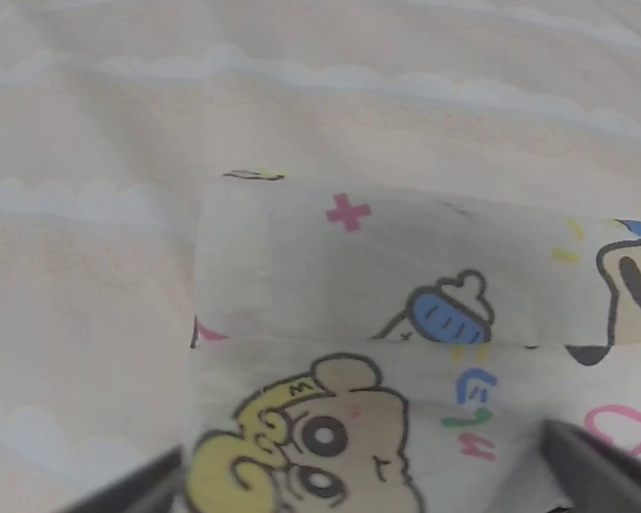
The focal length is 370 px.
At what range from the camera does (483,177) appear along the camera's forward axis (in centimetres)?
11.4

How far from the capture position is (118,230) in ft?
0.386

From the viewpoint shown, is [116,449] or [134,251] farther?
[134,251]

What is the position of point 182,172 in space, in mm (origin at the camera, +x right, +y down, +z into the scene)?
(-48, -28, 125)

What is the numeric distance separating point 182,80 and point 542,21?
0.181 metres

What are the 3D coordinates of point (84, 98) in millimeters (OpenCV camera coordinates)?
(-109, -69, 150)

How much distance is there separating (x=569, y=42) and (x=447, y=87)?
0.085m

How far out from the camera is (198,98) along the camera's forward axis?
0.463ft

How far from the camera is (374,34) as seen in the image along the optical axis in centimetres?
15.1

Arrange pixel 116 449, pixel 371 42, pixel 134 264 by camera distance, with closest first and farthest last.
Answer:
pixel 116 449
pixel 134 264
pixel 371 42

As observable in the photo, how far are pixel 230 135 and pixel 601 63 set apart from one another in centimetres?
17.7

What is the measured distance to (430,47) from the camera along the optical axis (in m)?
0.144

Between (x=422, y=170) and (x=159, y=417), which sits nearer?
(x=159, y=417)

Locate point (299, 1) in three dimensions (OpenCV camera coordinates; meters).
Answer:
(-0.015, -0.129, 0.168)

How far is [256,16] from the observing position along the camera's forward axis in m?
0.164

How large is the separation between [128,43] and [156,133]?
0.079 m

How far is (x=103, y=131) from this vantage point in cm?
13.8

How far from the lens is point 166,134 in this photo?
13.4 centimetres

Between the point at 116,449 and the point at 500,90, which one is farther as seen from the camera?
the point at 500,90

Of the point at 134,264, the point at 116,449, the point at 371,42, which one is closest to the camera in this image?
the point at 116,449

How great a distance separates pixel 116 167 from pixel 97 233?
27 mm

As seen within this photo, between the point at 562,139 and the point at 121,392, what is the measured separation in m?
0.169

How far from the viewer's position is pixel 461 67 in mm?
138
